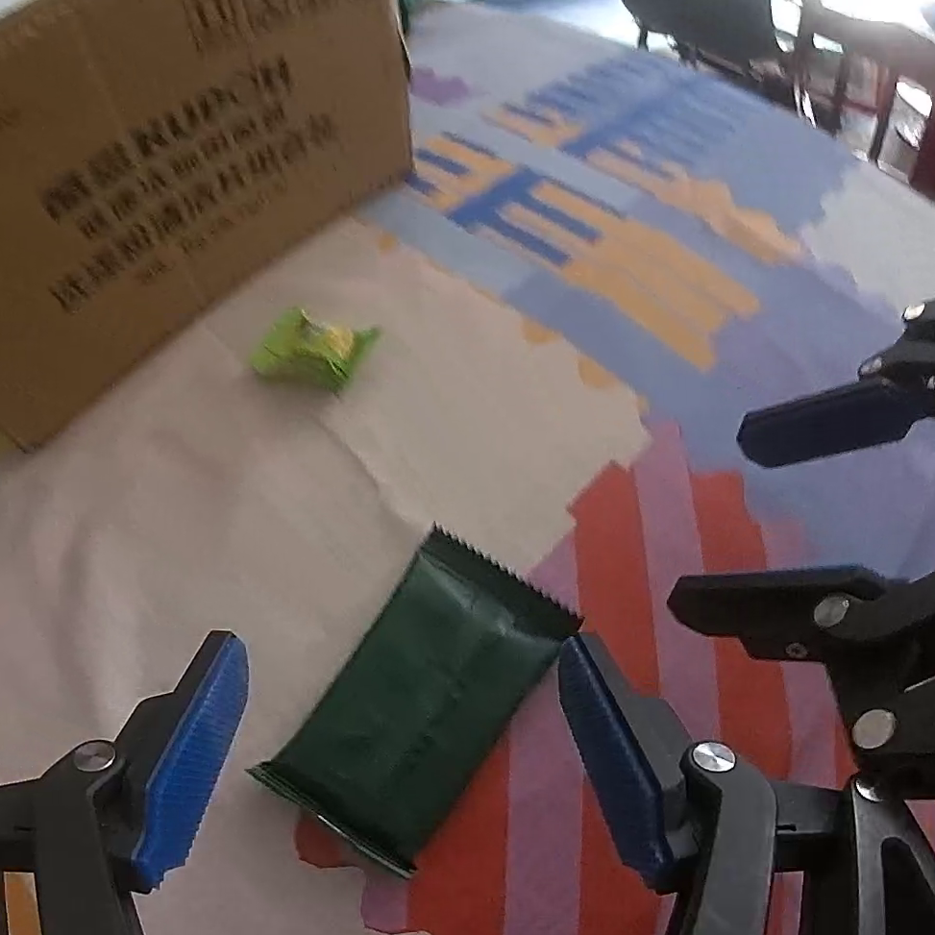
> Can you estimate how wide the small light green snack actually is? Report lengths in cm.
2.3 centimeters.
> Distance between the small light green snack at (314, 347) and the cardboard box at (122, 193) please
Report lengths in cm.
8.8 centimeters.
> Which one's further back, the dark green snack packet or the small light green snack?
The small light green snack.
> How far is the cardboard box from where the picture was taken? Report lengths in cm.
16.5 centimeters.
